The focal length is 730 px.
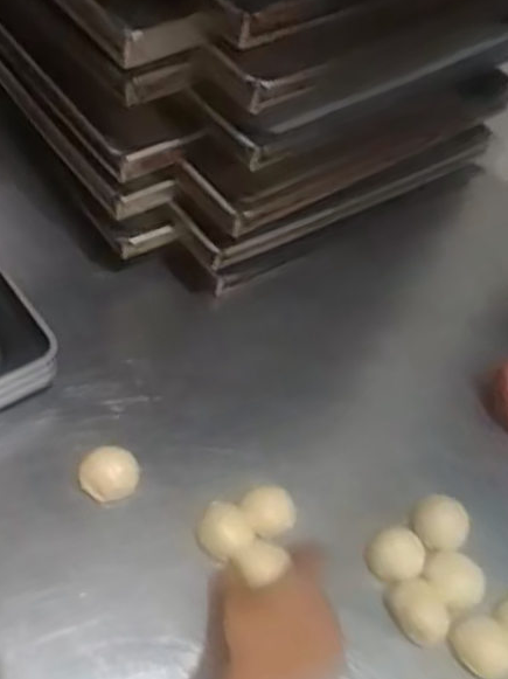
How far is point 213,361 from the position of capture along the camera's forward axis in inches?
29.57

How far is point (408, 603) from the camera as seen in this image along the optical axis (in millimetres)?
600

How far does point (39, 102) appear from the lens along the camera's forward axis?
2.342ft

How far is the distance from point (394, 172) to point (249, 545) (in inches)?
15.80

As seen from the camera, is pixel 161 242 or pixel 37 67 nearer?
pixel 37 67

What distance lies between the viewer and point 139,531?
0.602 m

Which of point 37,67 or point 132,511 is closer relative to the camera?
point 132,511

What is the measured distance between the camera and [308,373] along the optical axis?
756mm

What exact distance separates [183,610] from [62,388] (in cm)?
24.2

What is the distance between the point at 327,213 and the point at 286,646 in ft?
1.380

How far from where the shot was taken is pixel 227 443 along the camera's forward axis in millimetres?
693

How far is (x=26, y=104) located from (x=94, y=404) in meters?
0.308

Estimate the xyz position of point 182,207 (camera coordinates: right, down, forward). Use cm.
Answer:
(-7.1, -12.2, 70.1)

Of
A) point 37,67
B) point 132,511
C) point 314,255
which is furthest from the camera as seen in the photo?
point 314,255

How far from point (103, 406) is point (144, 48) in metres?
0.314

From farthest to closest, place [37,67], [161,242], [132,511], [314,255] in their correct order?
1. [314,255]
2. [161,242]
3. [37,67]
4. [132,511]

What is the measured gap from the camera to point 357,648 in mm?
606

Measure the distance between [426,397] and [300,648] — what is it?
0.314m

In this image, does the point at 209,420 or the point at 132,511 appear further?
the point at 209,420

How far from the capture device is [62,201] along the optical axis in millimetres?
814

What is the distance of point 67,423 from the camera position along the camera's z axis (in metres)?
0.665

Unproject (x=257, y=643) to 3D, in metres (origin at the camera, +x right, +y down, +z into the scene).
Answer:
(0.001, 0.217, 0.514)

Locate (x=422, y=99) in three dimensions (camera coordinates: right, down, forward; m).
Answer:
(0.150, -0.223, 0.763)
